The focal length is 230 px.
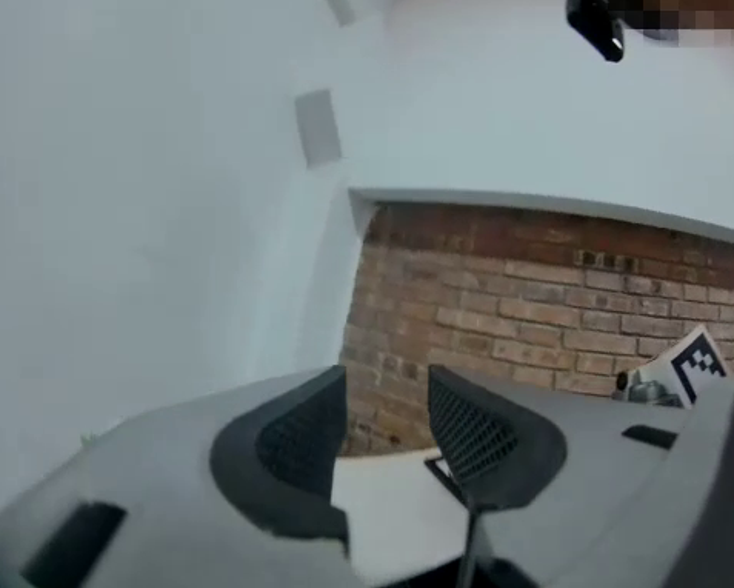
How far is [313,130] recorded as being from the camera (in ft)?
2.026

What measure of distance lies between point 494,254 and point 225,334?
0.798m

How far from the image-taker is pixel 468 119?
0.531 m

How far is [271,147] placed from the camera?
1.862ft

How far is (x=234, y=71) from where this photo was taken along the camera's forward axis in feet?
1.262

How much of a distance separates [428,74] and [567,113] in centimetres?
50.6

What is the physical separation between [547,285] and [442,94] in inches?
27.56

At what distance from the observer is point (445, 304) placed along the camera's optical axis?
0.682m

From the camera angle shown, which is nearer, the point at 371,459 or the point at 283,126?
the point at 371,459

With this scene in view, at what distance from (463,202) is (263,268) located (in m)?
0.623

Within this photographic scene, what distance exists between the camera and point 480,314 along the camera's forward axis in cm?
63.2

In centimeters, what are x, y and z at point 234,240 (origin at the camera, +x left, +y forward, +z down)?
(35.2, 56.3, -13.0)

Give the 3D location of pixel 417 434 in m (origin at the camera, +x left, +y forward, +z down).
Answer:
(-0.149, 0.677, 0.443)

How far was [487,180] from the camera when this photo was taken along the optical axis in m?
0.506

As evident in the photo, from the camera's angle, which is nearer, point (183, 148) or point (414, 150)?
point (183, 148)

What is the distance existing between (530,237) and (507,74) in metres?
0.566

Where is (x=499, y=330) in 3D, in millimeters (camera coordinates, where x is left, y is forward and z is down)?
(-371, 604, 113)

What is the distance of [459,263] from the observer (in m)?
0.672

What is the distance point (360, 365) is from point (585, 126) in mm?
1019

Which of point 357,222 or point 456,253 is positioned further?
point 357,222

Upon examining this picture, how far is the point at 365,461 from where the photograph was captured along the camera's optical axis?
0.474 metres
